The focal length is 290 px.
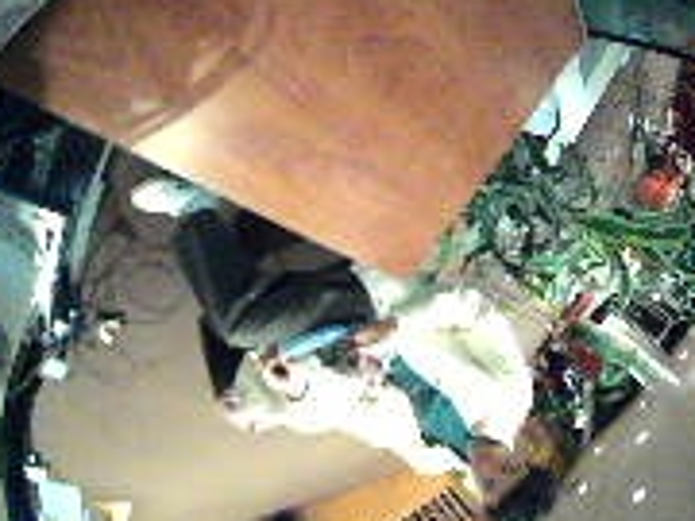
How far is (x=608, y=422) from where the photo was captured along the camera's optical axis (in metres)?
3.540

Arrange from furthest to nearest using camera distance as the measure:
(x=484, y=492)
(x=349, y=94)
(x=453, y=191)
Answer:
(x=484, y=492), (x=453, y=191), (x=349, y=94)

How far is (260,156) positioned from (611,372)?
499.2 cm

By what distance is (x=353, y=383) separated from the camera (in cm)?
71.3

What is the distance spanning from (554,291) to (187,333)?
58.45 inches

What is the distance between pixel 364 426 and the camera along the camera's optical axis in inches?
32.13

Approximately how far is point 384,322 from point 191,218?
63.3cm

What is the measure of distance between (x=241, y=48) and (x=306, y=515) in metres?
5.547

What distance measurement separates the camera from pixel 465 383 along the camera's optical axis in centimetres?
69.1

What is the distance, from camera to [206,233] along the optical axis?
768 millimetres

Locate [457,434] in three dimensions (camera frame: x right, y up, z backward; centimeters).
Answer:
(30.8, -50.2, -71.3)

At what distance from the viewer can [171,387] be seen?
4.515ft

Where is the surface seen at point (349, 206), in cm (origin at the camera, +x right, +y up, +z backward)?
(0.2, 6.7, -35.8)

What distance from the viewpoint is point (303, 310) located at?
66.8 cm

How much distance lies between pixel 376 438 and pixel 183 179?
1035 millimetres

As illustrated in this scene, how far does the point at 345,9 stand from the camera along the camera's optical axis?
0.227m

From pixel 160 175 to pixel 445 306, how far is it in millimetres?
987

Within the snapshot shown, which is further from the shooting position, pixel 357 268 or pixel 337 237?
pixel 357 268

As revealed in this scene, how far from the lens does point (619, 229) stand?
0.458 m

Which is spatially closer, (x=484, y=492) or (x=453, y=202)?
(x=453, y=202)

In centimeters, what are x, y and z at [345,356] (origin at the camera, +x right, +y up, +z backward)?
(-0.7, -24.3, -70.8)

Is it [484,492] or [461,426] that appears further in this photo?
[461,426]

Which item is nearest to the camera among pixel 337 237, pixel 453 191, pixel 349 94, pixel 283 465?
pixel 349 94
